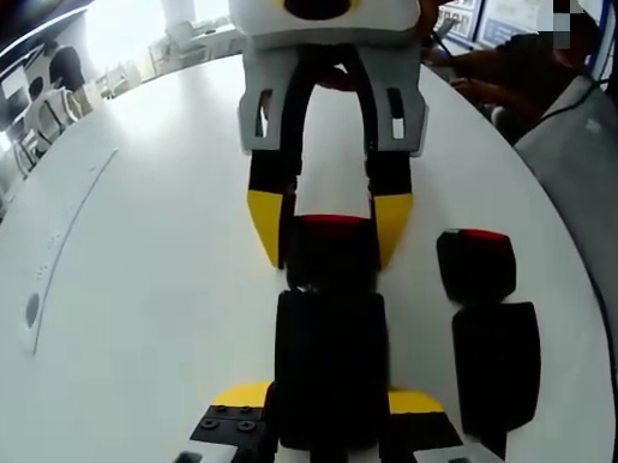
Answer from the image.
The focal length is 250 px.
**Which is further into the scene, the spot at pixel column 352, row 122 or the spot at pixel column 275, row 140?**
the spot at pixel column 352, row 122

**Report the depth value at the spot at pixel column 215, row 342.**
5.3 inches

**Going by depth from the camera, is the spot at pixel column 213, row 216 the nearer one relative to the spot at pixel column 286, row 196? Return a boolean.**
false

**the depth at the spot at pixel column 181, row 368?**
4.9 inches

